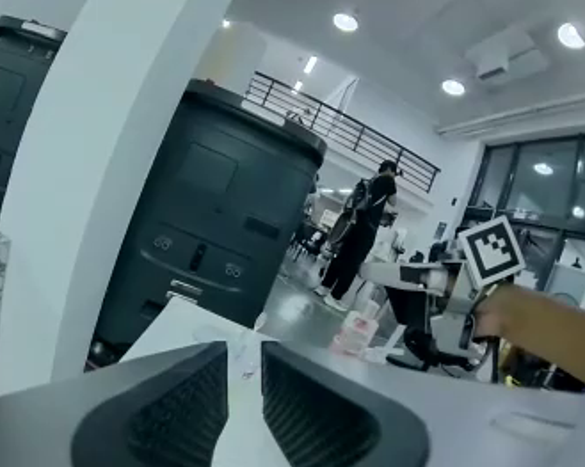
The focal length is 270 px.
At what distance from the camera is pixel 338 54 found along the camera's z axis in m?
5.434

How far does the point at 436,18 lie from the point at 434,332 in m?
5.945

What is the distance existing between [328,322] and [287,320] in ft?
1.690

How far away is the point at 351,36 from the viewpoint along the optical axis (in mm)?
5071

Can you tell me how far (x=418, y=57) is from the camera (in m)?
5.059

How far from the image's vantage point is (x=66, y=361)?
0.512 meters

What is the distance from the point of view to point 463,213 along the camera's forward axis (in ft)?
20.062

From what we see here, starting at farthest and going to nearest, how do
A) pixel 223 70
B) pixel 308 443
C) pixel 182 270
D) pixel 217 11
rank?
1. pixel 223 70
2. pixel 182 270
3. pixel 217 11
4. pixel 308 443

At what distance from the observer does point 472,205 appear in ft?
19.723

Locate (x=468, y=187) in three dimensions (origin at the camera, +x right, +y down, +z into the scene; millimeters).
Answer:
(4300, -1056, 6047)

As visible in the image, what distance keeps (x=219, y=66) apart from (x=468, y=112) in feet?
21.631

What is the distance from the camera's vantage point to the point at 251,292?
850 millimetres

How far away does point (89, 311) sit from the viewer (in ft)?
1.900

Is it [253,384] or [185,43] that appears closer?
[253,384]

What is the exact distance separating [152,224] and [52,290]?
342mm

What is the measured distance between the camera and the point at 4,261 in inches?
14.44

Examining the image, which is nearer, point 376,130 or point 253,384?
point 253,384

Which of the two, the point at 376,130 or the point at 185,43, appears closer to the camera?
the point at 185,43

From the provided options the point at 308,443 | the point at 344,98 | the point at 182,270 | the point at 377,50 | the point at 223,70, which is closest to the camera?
the point at 308,443

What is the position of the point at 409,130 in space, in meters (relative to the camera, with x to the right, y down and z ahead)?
(3.059, -2.579, 6.460)

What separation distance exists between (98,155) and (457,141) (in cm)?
805.9

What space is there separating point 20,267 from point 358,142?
6.713m

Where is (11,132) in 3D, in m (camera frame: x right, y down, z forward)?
(-0.877, -0.316, 0.534)
